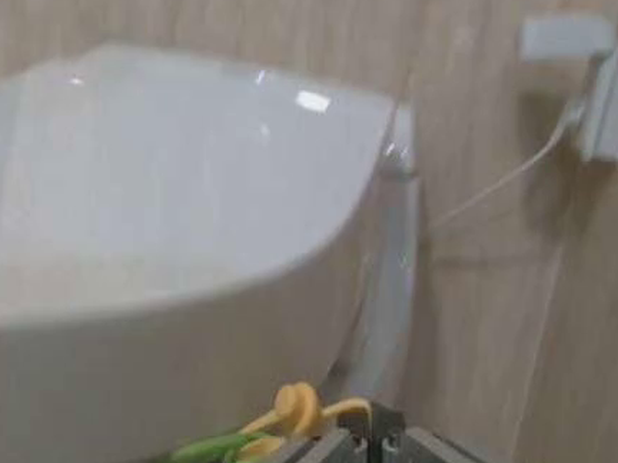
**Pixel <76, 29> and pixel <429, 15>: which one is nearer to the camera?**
pixel <429, 15>

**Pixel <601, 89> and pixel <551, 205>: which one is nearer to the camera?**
pixel <601, 89>

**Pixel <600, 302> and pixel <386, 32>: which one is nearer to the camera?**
pixel <600, 302>

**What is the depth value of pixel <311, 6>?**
76.3 cm

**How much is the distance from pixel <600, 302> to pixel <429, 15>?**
40.8 cm

